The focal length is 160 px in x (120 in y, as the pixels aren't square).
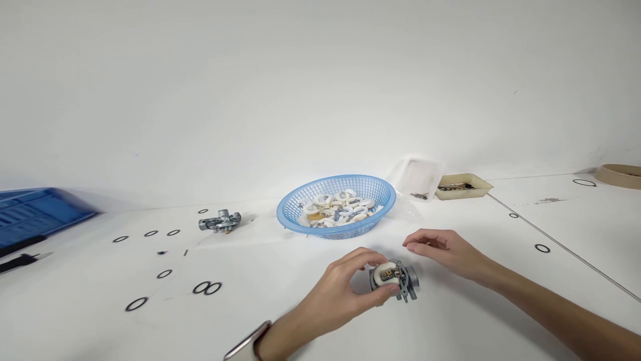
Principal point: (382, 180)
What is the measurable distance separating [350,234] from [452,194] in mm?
338

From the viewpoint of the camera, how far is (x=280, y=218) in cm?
33.3

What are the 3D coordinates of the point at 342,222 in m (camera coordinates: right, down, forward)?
(-0.100, 0.138, 0.395)

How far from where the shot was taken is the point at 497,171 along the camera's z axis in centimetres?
61.8

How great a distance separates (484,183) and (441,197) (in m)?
0.168

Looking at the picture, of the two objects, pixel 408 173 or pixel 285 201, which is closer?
pixel 285 201

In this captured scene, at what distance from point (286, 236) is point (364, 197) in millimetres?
243

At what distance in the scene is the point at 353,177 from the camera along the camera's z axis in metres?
0.516

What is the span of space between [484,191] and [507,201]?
7.7 centimetres

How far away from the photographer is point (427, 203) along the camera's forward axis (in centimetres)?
48.8

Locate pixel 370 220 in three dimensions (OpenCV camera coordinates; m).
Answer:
(-0.026, 0.109, 0.331)

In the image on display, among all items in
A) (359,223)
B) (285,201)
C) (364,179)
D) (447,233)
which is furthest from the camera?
(364,179)

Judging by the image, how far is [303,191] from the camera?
0.462 m

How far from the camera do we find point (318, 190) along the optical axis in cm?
49.8

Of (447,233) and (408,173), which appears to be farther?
(408,173)

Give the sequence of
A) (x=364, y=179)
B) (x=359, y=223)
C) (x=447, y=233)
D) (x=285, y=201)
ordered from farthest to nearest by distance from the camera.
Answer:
1. (x=364, y=179)
2. (x=285, y=201)
3. (x=359, y=223)
4. (x=447, y=233)

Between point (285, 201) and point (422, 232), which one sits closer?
point (422, 232)

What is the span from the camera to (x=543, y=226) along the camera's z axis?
1.281 feet

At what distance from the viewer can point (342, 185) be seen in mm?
524

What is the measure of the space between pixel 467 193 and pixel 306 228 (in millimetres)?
459

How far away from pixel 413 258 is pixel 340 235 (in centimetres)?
16.4

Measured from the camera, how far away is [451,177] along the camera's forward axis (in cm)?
59.1

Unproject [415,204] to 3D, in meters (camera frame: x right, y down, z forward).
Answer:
(0.100, 0.096, 0.477)
